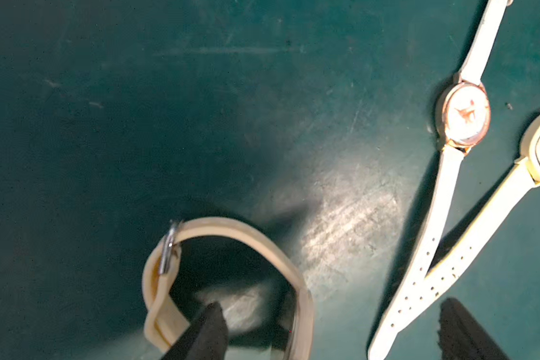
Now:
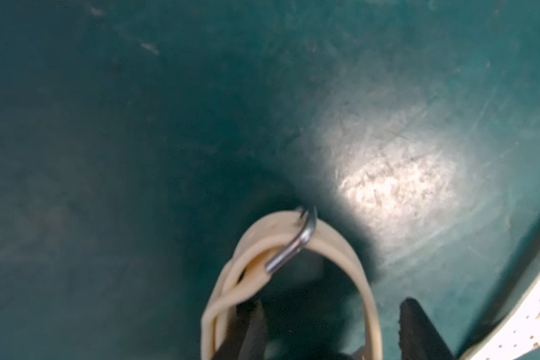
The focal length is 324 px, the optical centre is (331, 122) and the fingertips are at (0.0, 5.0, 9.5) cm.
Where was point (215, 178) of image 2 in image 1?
[156, 195]
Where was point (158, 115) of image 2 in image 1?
[106, 152]
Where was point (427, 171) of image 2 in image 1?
[322, 168]
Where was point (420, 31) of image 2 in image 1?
[297, 68]
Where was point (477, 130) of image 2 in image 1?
[354, 132]
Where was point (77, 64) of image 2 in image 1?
[40, 123]
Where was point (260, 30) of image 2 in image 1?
[179, 82]
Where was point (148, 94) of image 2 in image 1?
[97, 138]
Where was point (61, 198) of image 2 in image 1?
[30, 226]
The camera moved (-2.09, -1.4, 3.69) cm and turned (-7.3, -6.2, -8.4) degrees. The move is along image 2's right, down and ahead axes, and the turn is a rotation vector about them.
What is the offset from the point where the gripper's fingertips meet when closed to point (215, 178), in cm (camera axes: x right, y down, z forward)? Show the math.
Same point in image 1: (156, 195)
Lens distortion: small
Corrected for the turn = (156, 195) rotated by (7.3, 6.2, 8.4) degrees = (196, 128)
Disparity in y = 128 - 178 = -50 px
Pixels from centre = 128 - 122 = 6 px
Depth = (focal length · move down - pixels from centre · move ahead) / disparity = (324 · (-1.4) - 6 · 3.69) / (-50) = (-453.6 - 22.14) / (-50) = -475.74 / (-50) = 9.5 cm
Right of the camera = (x - centre x) · depth / focal length = (215 - 331) · 9.5 / 324 = -3.4 cm
Down from the camera = (y - centre y) · depth / focal length = (178 - 122) · 9.5 / 324 = 1.6 cm
From the fingertips = (right, down, depth) - fingertips = (-3.4, 1.6, 9.5) - (0.0, 5.0, 9.5) = (-3.4, -3.4, 0.0) cm
Between the fingers? no
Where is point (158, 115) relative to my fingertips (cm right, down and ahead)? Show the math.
Same point in image 1: (106, 152)
Lens distortion: small
Corrected for the turn = (106, 152) rotated by (7.3, 6.2, 8.4) degrees = (155, 81)
Disparity in y = 81 - 115 = -34 px
Pixels from centre = 81 - 122 = -41 px
Depth = (focal length · move down - pixels from centre · move ahead) / disparity = (324 · (-1.4) - (-41) · 3.69) / (-34) = (-453.6 - (-151.29)) / (-34) = -302.31 / (-34) = 8.9 cm
Right of the camera = (x - centre x) · depth / focal length = (158 - 331) · 8.9 / 324 = -4.8 cm
Down from the camera = (y - centre y) · depth / focal length = (115 - 122) · 8.9 / 324 = -0.2 cm
From the fingertips = (right, down, depth) - fingertips = (-4.8, -0.2, 8.9) - (0.0, 5.0, 9.5) = (-4.8, -5.2, -0.6) cm
Between the fingers? no
